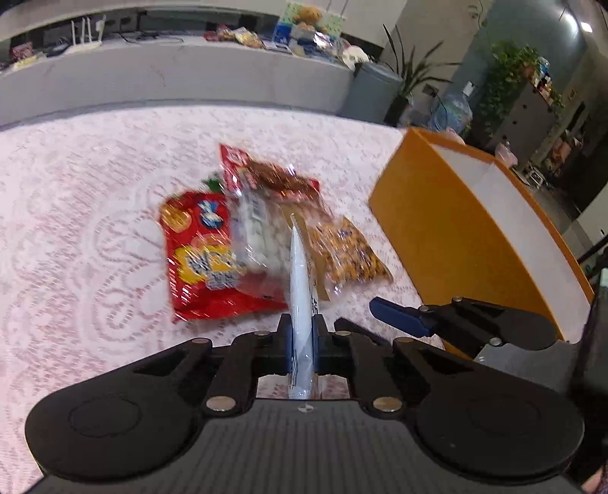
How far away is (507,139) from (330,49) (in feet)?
6.060

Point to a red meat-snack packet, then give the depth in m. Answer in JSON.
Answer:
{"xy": [270, 178], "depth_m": 0.268}

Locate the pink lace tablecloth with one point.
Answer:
(76, 227)

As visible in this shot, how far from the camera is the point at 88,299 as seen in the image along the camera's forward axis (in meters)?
0.165

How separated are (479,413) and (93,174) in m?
0.352

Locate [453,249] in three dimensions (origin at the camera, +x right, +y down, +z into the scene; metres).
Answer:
(0.142, -0.004, 0.247)

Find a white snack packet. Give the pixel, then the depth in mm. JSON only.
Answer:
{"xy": [300, 281], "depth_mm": 136}

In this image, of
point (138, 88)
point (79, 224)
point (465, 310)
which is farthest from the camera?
point (138, 88)

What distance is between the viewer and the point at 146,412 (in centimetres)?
5.0

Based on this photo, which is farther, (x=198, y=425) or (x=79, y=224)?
(x=79, y=224)

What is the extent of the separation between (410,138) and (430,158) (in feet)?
0.114

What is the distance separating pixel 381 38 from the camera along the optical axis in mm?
1373

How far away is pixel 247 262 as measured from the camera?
211 mm

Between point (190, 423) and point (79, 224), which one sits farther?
point (79, 224)

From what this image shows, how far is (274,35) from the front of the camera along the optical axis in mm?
1223

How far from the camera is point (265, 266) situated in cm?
20.8

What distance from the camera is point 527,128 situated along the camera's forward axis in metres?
1.878

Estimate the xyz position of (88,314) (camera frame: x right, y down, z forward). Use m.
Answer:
(-0.159, 0.045, 0.159)

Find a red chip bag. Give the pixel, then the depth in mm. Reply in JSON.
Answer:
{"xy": [201, 262], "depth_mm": 198}

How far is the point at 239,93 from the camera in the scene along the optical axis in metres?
1.254

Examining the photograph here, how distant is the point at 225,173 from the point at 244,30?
143.7 cm
